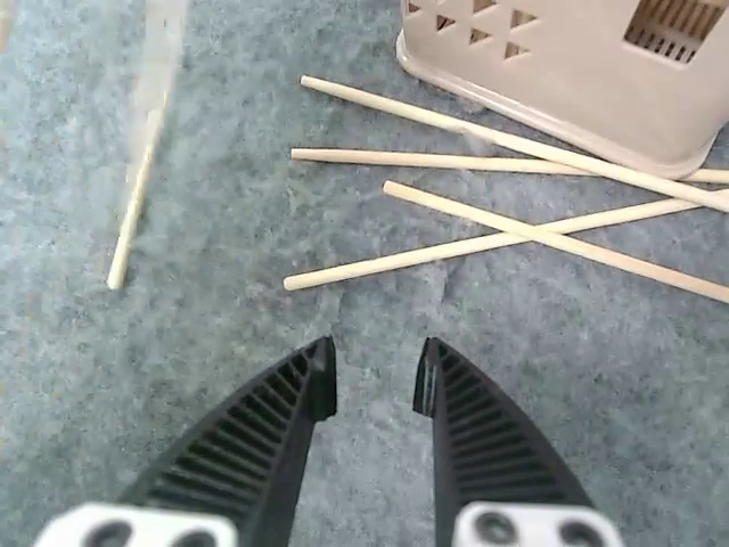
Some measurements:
Prompt: Depth estimate for the spot at [245, 54], please. [cm] Answer in a sentence.
Response: From the lens, the spot at [245, 54] is about 25.6 centimetres away.

Prompt: What's the camera depth reading for the spot at [119, 104] (cm)? Answer in a sentence.
Response: The depth of the spot at [119, 104] is 25.2 centimetres.

Prompt: I need the actual distance from the spot at [516, 511] to the spot at [193, 243], not the on-screen one. [cm] Answer in a sentence.
Response: The real-world distance between the spot at [516, 511] and the spot at [193, 243] is approximately 18.8 centimetres.

Prompt: Which is the more faraway one, the spot at [219, 87] or the spot at [671, 391]? Answer in a sentence.
Response: Between the spot at [219, 87] and the spot at [671, 391], the one lying at greater depth is the spot at [219, 87].

Prompt: Taking depth into account, what's the distance between the spot at [245, 54] and the spot at [411, 115] (cm)? Answer in a sentence.
Response: A string stretched from the spot at [245, 54] to the spot at [411, 115] would measure 9.2 centimetres.

Prompt: Is the spot at [193, 243] more remote from the camera than the spot at [516, 511]? Yes or no?
Response: Yes.

Prompt: Find the distance between the spot at [411, 115] and the camera. [cm] Answer in a sentence.
Response: The camera sees the spot at [411, 115] at a depth of 23.5 centimetres.

